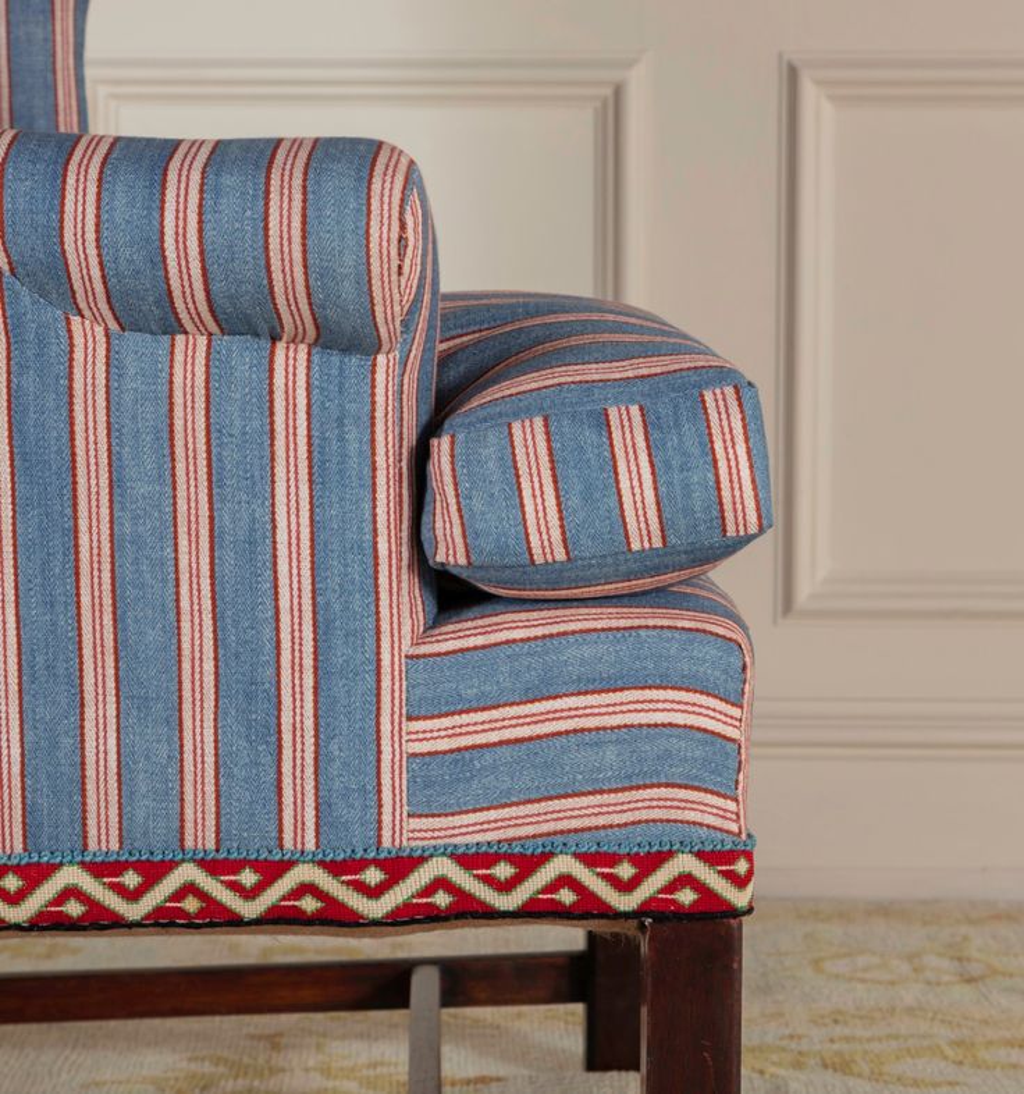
The wooden chair leg @ (692, 1007) lies at a distance from point (252, 604) of about 38 cm.
The wooden chair leg @ (692, 1007) lies at roughly 142 cm from the camera.
In this image, the depth of point (252, 604) is roughly 140 cm.
The distance from the camera to point (398, 181) is 135 cm.
The direct distance between point (400, 525) and point (22, 322) works out to 27 cm.
The z-distance from the camera to point (22, 322) is 138 cm.
